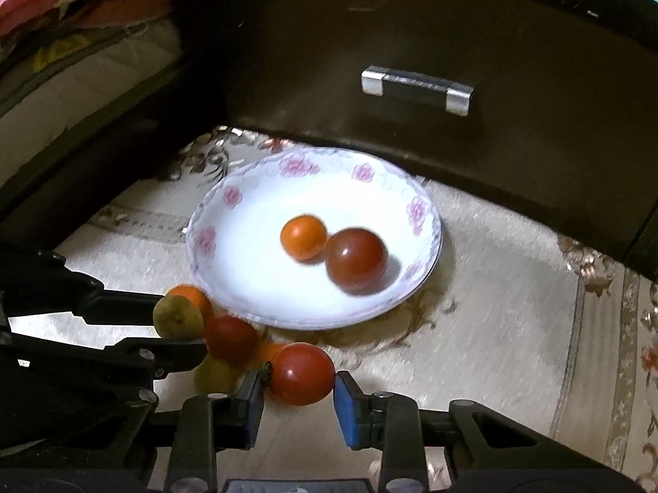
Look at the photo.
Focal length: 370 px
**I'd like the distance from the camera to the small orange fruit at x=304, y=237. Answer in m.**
0.252

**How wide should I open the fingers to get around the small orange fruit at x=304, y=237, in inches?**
1.3

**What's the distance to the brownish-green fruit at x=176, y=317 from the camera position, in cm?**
18.3

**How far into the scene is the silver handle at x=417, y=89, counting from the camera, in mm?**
245

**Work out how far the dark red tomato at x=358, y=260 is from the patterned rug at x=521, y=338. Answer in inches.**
5.0

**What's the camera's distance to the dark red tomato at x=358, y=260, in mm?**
224

